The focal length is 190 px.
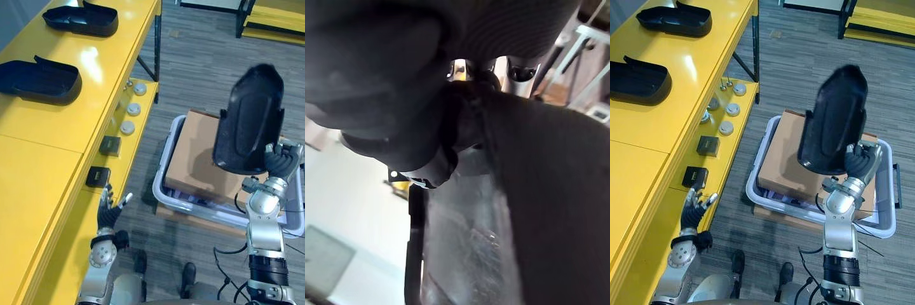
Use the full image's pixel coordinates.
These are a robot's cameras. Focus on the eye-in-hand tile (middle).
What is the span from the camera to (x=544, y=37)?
0.070 meters

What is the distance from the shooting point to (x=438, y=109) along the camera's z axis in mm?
73

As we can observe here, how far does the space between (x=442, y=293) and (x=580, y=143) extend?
0.539ft

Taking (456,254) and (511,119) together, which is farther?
(456,254)

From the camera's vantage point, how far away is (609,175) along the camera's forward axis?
0.220 ft

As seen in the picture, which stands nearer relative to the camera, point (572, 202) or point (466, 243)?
point (572, 202)

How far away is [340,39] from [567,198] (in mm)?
77

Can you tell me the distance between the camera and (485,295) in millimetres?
107

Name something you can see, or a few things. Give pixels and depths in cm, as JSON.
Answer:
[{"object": "housing", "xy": [544, 209], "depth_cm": 6.0}]

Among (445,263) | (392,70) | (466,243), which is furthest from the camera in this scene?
(445,263)

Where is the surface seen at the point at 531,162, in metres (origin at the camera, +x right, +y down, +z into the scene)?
(0.024, 0.003, 0.065)

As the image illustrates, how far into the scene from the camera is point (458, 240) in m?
0.135

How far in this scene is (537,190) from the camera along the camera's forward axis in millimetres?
62

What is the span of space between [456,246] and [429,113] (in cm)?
10.7

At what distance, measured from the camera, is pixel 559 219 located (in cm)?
6.0

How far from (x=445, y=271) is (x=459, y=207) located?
0.208 ft

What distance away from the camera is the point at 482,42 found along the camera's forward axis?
2.64 inches

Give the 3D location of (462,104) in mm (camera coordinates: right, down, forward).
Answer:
(2, -19, 74)
